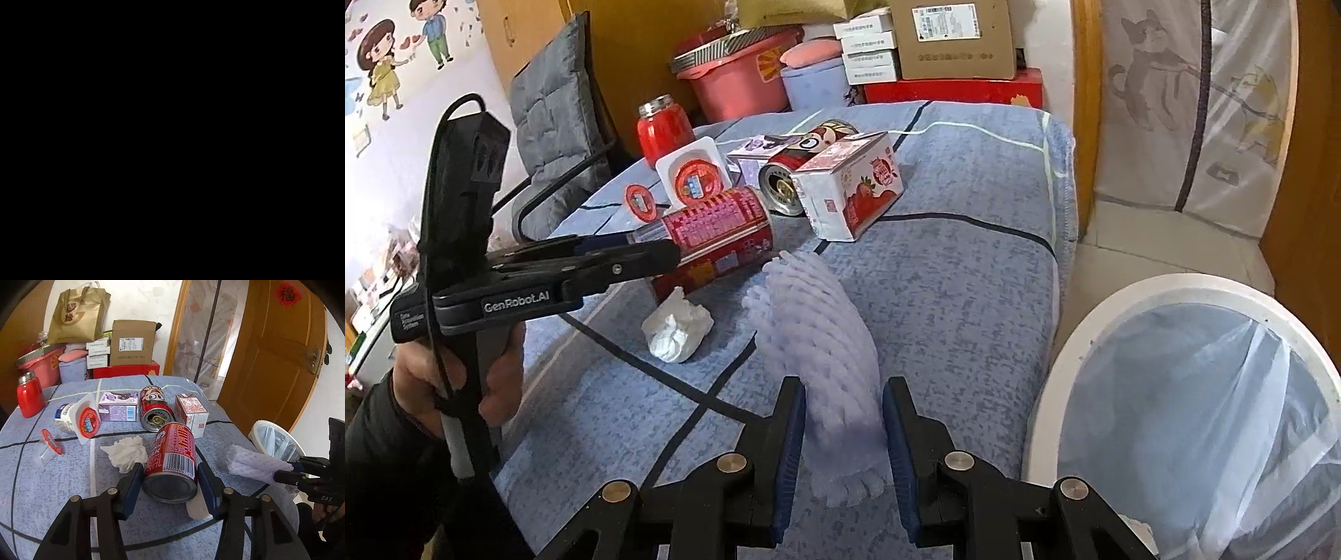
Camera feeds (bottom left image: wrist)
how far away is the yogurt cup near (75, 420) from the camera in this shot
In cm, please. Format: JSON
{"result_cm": 15}
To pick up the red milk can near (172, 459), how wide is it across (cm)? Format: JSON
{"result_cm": 5}
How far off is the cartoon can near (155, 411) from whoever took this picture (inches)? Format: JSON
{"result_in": 8}
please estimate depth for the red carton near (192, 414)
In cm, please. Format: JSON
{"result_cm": 19}
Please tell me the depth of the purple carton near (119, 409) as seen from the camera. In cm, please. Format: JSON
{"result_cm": 21}
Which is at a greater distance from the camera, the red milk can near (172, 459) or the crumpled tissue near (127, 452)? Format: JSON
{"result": "crumpled tissue"}
